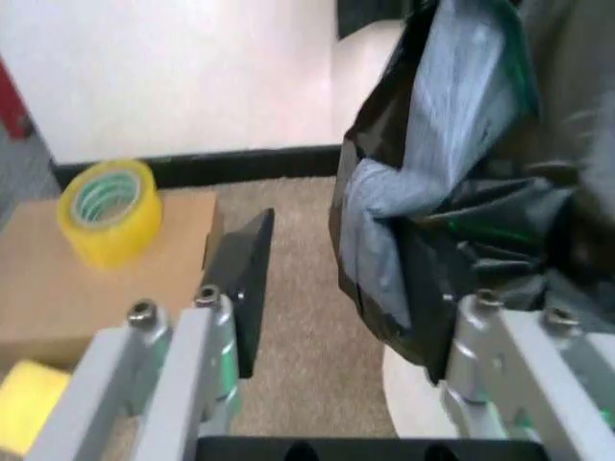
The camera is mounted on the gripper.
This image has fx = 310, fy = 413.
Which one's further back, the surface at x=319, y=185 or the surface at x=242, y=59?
The surface at x=319, y=185.
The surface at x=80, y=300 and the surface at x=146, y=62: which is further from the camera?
The surface at x=146, y=62.
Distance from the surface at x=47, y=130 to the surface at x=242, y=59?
320 mm.
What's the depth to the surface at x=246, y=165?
552 mm.
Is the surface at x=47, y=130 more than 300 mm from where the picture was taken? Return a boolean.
True
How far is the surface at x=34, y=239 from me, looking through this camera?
420 mm.
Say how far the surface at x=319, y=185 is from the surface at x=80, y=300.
376 mm.
